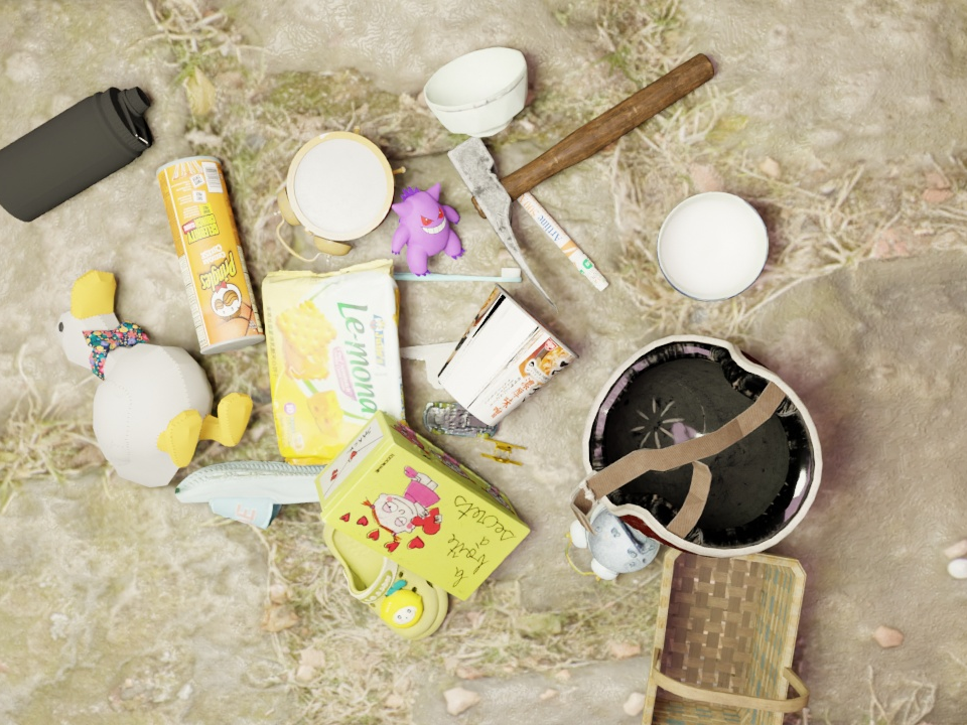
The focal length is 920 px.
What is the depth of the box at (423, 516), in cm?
103.6
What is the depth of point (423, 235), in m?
1.023
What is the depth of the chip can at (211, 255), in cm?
106.9
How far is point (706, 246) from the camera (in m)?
0.989
